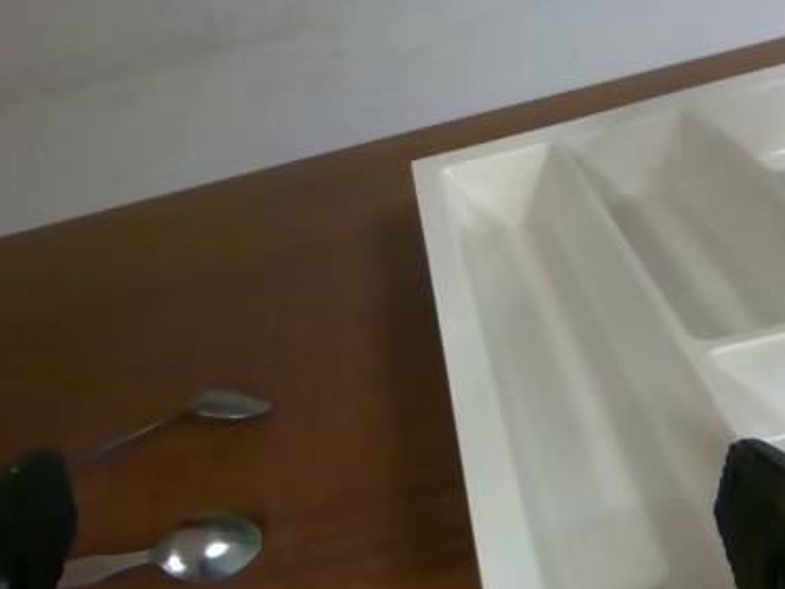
Q: If the image were flipped top to bottom before planning, on which side, left or right, would the white container at pixel [758, 256] appear?
[a] right [b] left
A: a
Q: Is the gripper's left side, from the camera's view, the side facing the spoon at pixel [209, 549]?
[a] no [b] yes
A: b
